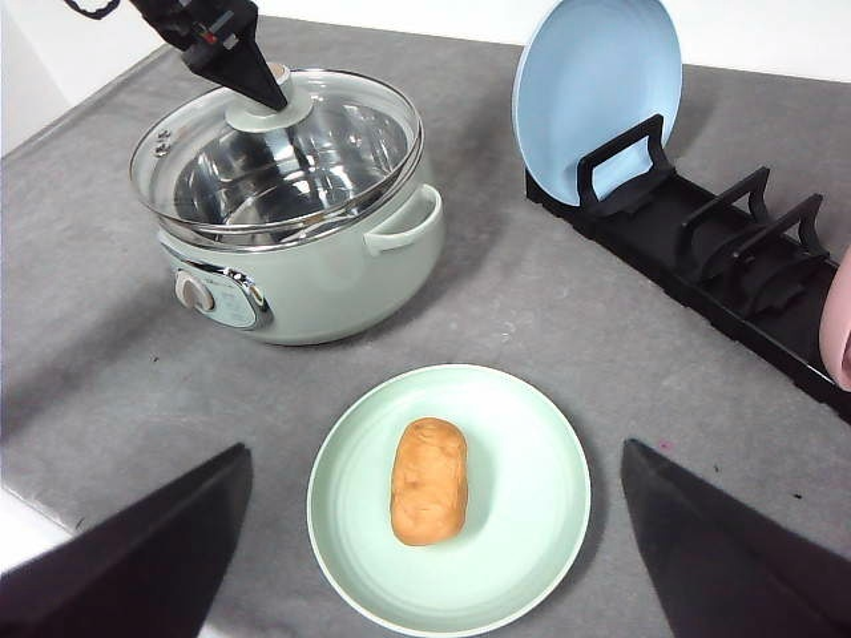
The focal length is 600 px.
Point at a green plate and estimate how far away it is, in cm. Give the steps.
Position in the image: (532, 533)
Opposite edges: (307, 501), (591, 501)
Apparent size = 591 - 307 = 284 px
True size ≈ 19.9 cm
Distance from the camera = focal length × true size / apparent size = 600 × 19.9 / 284 = 42.0 cm
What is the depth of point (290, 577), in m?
0.424
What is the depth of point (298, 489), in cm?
46.6
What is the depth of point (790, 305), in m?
0.504
